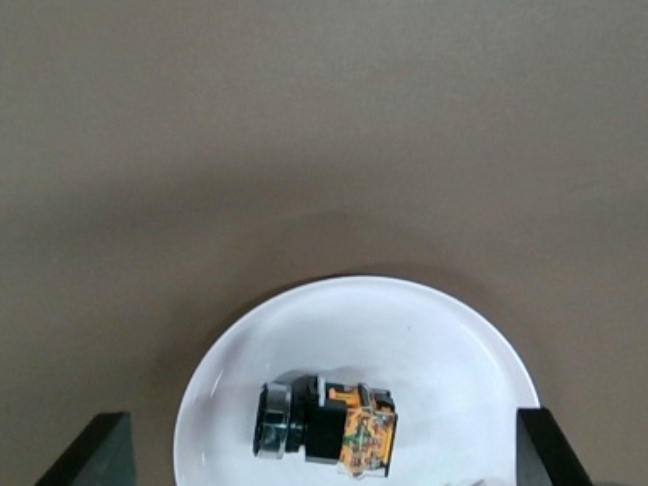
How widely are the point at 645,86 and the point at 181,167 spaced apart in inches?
9.16

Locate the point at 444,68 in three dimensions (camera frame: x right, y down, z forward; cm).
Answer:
(5.9, -8.5, 30.8)

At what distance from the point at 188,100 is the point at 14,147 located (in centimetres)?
8.6

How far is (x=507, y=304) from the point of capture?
33.4 centimetres

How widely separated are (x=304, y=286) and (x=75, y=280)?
11.4 centimetres

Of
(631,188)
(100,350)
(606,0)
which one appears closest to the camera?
(606,0)

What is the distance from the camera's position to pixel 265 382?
341 millimetres

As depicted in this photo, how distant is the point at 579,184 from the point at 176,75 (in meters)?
0.21

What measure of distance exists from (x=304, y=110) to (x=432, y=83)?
6.4 centimetres

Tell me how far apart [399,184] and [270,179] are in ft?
0.21

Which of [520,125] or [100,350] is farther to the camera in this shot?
[100,350]

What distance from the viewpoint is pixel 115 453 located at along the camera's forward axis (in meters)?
0.15

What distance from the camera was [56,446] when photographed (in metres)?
0.35

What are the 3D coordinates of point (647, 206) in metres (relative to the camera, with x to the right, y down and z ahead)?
(0.165, -0.018, 0.322)

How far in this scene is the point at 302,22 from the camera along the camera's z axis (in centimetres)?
30.4

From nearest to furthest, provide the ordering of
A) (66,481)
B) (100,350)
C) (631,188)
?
(66,481), (631,188), (100,350)

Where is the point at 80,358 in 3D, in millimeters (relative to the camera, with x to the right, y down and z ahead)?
(-122, 57, 342)

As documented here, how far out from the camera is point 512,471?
35.1 centimetres

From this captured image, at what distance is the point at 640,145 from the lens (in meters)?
0.32

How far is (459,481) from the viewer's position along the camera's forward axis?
35.4 centimetres

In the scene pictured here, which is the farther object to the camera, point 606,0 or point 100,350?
point 100,350

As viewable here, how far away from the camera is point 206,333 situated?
33.9 cm

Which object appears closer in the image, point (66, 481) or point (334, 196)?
point (66, 481)
